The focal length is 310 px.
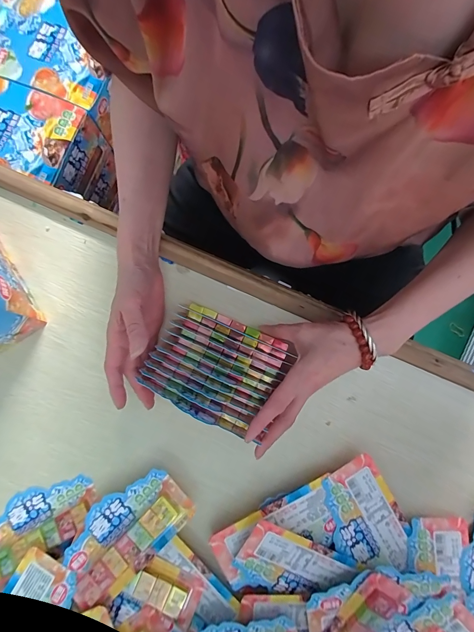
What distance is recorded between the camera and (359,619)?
0.301 meters

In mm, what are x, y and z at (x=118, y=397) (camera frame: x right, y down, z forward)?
(-124, 85, 324)

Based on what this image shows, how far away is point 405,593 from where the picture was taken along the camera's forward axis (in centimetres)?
30.4

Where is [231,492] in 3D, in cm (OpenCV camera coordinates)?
(-0.6, 19.4, 34.1)

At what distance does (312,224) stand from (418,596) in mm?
377

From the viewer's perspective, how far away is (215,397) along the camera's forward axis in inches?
13.24

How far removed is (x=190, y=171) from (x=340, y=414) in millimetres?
406

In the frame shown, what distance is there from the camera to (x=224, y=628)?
0.299 meters

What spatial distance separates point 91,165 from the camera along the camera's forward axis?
0.508 m

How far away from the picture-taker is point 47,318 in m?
0.385

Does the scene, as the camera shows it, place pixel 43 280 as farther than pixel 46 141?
No

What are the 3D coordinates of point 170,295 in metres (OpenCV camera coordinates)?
(-0.086, -0.026, 0.400)

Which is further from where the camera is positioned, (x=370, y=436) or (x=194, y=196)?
(x=194, y=196)

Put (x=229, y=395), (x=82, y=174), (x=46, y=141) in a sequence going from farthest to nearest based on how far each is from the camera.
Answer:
(x=82, y=174) > (x=46, y=141) > (x=229, y=395)

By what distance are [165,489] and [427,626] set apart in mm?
290

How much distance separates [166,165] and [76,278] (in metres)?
0.179

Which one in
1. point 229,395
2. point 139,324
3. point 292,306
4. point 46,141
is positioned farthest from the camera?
point 46,141

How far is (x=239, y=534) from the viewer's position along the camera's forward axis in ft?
1.056

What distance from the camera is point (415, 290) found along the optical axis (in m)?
0.298

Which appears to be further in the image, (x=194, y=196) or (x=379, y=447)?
(x=194, y=196)

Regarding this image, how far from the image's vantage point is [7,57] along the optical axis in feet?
1.545

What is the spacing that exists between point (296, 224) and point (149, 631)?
42.6cm

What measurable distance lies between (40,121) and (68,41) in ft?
0.451
